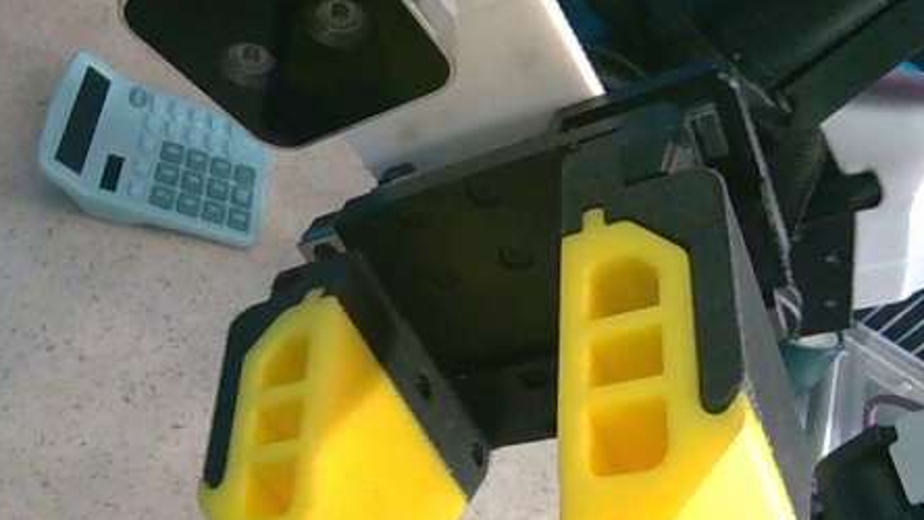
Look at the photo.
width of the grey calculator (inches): 5.7
